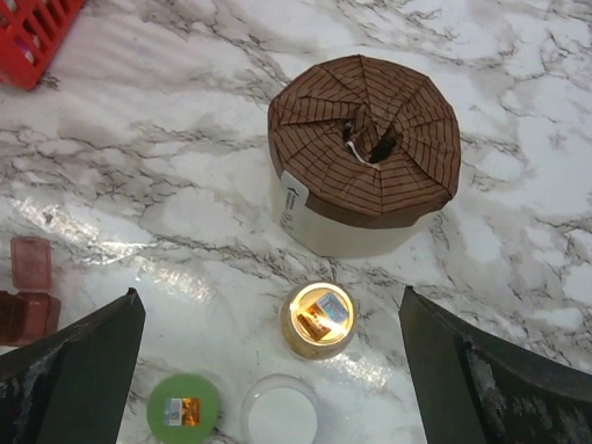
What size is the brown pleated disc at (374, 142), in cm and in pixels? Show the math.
Physical size ≈ 11.4 cm
Opposite edges: (269, 142), (459, 142)
Apparent size = 459 − 269 = 190 px
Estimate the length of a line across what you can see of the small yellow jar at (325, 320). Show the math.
Physical size ≈ 4.5 cm
Opposite edges: (280, 320), (353, 320)
Apparent size = 353 − 280 = 73 px
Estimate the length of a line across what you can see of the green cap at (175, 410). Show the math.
Physical size ≈ 4.8 cm
Opposite edges: (148, 410), (217, 410)
Apparent size = 217 − 148 = 69 px
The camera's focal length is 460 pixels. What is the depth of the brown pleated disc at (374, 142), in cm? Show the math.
Distance = focal length × physical size / apparent size = 460 × 11.4 / 190 = 27.6 cm
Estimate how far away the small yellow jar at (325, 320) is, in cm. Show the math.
Distance = focal length × physical size / apparent size = 460 × 4.5 / 73 = 28.4 cm
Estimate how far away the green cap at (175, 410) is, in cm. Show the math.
Distance = focal length × physical size / apparent size = 460 × 4.8 / 69 = 32.0 cm
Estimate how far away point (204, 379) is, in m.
0.323
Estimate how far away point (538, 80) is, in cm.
41.7
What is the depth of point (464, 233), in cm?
37.6
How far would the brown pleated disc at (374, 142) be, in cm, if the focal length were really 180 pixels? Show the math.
Distance = focal length × physical size / apparent size = 180 × 11.4 / 190 = 10.8 cm
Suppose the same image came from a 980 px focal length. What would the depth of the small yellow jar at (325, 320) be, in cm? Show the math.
Distance = focal length × physical size / apparent size = 980 × 4.5 / 73 = 60.4 cm
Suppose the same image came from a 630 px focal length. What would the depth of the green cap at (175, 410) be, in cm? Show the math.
Distance = focal length × physical size / apparent size = 630 × 4.8 / 69 = 43.8 cm
